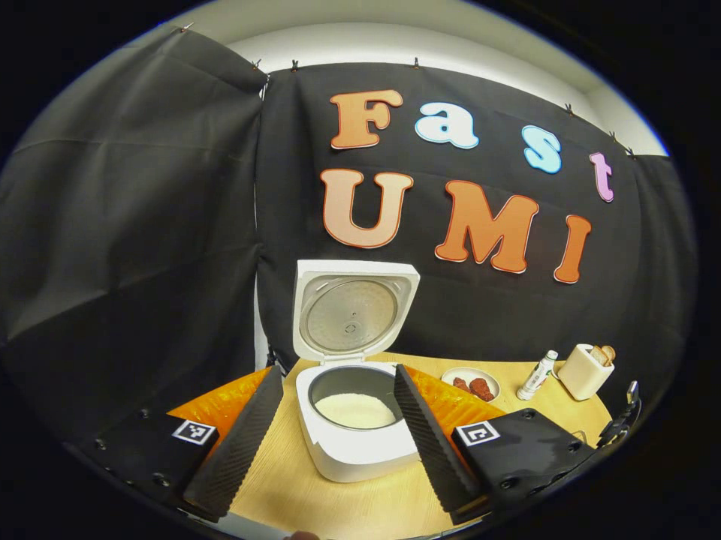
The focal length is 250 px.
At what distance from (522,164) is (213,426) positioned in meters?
0.937

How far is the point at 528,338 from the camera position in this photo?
2.322 ft

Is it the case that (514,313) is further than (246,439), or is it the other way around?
(514,313)

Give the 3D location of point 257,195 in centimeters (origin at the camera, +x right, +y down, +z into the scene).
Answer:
(-38.9, -32.7, 81.7)

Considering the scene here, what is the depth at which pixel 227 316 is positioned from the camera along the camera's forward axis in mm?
801

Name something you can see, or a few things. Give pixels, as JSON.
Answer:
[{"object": "white rice cooker", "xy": [357, 450]}, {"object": "pot", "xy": [354, 409]}]

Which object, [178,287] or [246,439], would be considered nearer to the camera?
[246,439]

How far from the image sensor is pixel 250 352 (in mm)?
1023

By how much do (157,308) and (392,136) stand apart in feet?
2.995

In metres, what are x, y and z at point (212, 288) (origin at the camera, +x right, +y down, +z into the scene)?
(-0.495, 0.070, 0.698)

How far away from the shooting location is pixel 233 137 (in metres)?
0.620

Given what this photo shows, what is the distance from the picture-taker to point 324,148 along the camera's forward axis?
0.718m

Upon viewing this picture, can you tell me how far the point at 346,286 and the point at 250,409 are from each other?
0.811 ft

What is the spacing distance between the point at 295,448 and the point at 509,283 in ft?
2.652

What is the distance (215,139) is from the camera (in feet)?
1.777

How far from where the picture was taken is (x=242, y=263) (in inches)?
33.55

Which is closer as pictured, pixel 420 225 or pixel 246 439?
pixel 246 439

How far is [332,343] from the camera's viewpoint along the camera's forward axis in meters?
0.371
